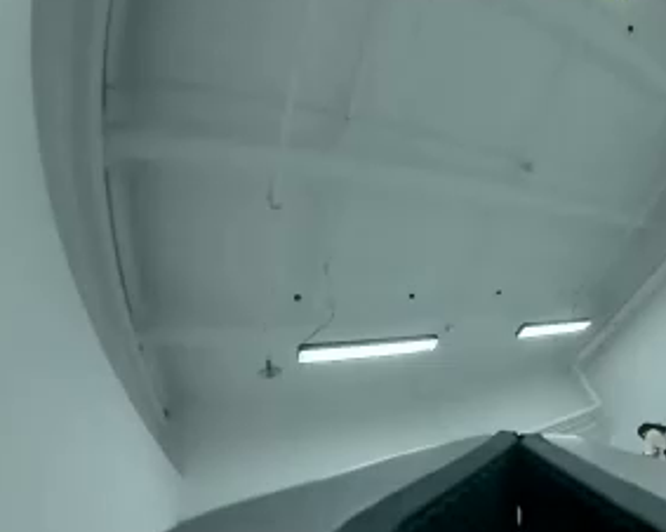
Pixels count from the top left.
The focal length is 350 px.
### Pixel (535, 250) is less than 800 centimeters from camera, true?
yes

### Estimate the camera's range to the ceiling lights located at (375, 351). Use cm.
292.6 centimeters

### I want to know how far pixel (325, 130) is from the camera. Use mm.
2357 millimeters

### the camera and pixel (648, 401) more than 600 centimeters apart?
no

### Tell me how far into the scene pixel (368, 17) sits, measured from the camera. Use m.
1.911 meters

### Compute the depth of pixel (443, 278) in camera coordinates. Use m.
3.437 meters

